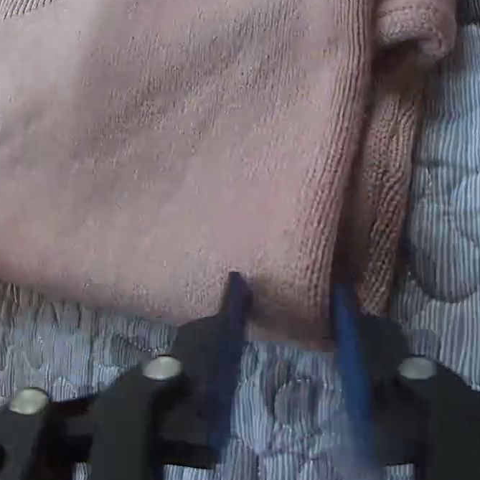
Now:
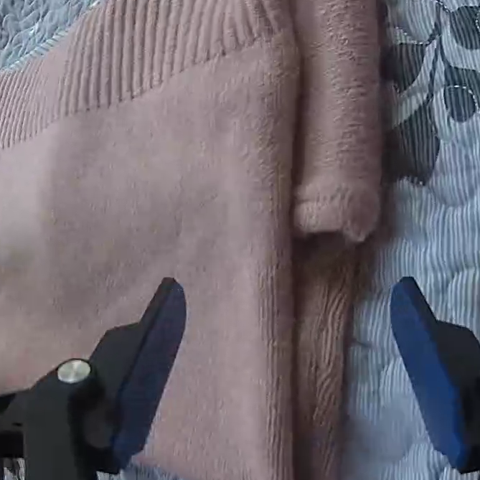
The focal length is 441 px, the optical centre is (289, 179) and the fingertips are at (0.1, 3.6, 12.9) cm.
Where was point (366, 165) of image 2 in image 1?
out of view
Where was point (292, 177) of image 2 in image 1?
out of view
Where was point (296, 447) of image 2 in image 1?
[344, 271]
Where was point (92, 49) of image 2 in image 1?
out of view
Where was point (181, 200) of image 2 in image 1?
[248, 21]
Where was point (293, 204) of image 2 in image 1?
[376, 16]
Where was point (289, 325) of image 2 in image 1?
[360, 123]
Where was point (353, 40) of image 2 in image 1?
out of view
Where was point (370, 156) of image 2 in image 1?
out of view
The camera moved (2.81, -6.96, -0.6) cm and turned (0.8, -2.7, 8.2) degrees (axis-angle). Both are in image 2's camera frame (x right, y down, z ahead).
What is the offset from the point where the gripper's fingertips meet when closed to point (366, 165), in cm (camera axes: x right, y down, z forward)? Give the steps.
Match in image 1: out of view, so can't triangulate
Estimated depth: about 14.8 cm
Right of the camera = (x - centre x) * depth / focal length = (366 - 289) * 14.8 / 441 = 2.6 cm
Down from the camera = (y - centre y) * depth / focal length = (165 - 179) * 14.8 / 441 = -0.5 cm
Offset = (right, down, depth) - fingertips = (2.6, -0.5, 14.8) - (0.1, 3.6, 12.9) = (2.5, -4.1, 1.9) cm
Is that point where the fingertips would close? no
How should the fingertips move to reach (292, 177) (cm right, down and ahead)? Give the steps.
Match in image 1: out of view, so can't triangulate
Estimated depth: about 15.8 cm
Right of the camera = (x - centre x) * depth / focal length = (292 - 289) * 15.8 / 441 = 0.1 cm
Down from the camera = (y - centre y) * depth / focal length = (177 - 179) * 15.8 / 441 = -0.1 cm
Offset = (right, down, depth) - fingertips = (0.1, -0.1, 15.8) - (0.1, 3.6, 12.9) = (0.0, -3.7, 2.9) cm
Is that point where the fingertips would close? no
